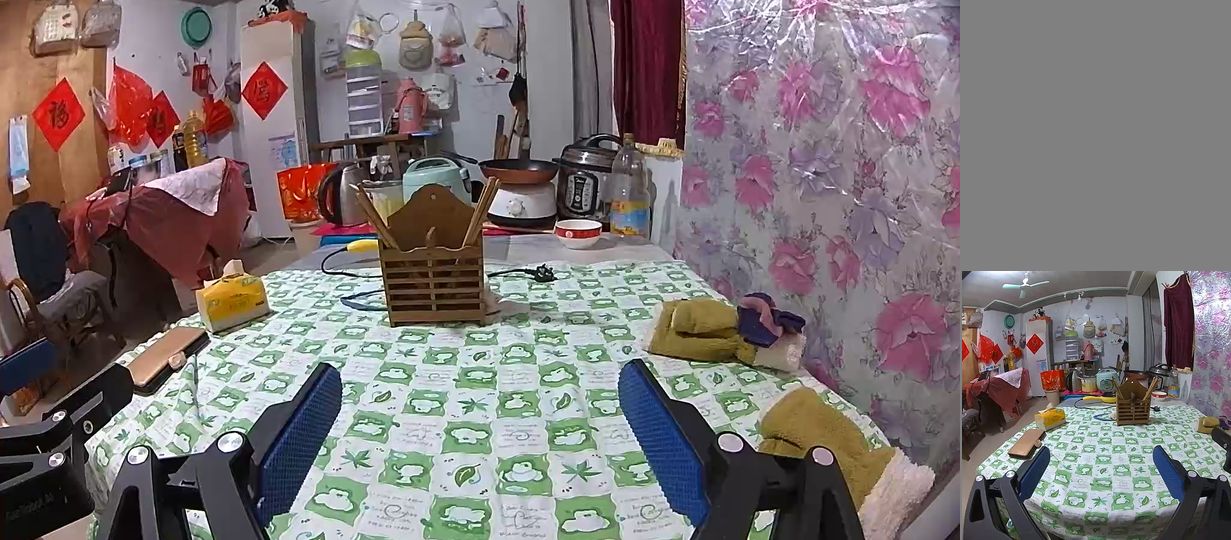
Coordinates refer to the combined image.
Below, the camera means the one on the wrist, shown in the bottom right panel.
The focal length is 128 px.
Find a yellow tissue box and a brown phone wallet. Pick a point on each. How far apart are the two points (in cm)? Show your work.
Yellow tissue box: pixel (1050, 418), depth ≈ 50.2 cm
Brown phone wallet: pixel (1027, 443), depth ≈ 36.5 cm
Offset in the image plane ≈ 8.7 cm
Depth offset = 50.2 - 36.5 = 13.7 cm
Straight-line distance = √(offset in the image plane² + depth offset²) = √(8.7² + 13.7²) = 16.2 cm
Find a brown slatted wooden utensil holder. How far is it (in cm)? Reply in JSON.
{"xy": [1133, 407], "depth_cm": 52.3}
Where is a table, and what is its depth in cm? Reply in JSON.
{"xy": [1111, 477], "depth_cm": 27.3}
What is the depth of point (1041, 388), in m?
2.533
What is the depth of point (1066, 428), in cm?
52.8
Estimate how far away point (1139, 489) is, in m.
0.230
